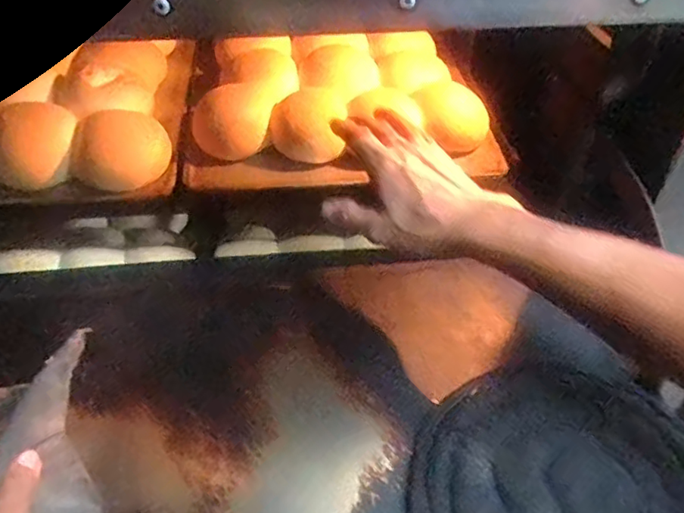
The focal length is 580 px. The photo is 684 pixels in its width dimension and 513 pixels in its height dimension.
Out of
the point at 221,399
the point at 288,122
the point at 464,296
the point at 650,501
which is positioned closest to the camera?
the point at 650,501

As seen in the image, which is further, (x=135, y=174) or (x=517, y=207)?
(x=135, y=174)

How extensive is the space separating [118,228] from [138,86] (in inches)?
7.22

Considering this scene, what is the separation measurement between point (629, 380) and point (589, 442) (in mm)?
66

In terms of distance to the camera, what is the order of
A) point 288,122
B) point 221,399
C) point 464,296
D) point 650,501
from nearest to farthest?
1. point 650,501
2. point 221,399
3. point 464,296
4. point 288,122

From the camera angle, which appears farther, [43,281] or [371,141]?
[43,281]

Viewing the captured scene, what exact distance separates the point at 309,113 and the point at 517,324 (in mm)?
291

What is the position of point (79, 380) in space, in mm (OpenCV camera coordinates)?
(-205, 97, 451)

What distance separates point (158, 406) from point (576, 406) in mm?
311

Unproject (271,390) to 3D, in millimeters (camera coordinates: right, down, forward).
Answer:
(-55, 103, 447)

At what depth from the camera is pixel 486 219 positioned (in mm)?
397

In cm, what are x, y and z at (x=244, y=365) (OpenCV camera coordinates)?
(-7.9, 8.7, 46.5)

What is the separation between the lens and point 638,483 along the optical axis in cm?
38.3

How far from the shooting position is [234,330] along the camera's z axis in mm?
494

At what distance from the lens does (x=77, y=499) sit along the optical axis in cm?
37.3

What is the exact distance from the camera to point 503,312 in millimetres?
506

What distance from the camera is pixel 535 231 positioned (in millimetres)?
384

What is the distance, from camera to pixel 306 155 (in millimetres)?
587

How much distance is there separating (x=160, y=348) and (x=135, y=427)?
78 millimetres

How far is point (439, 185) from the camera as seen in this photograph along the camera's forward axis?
42.1 centimetres

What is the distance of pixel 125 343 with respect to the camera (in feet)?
1.60

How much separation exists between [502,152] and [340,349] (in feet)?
0.94

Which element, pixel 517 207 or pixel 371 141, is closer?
pixel 517 207
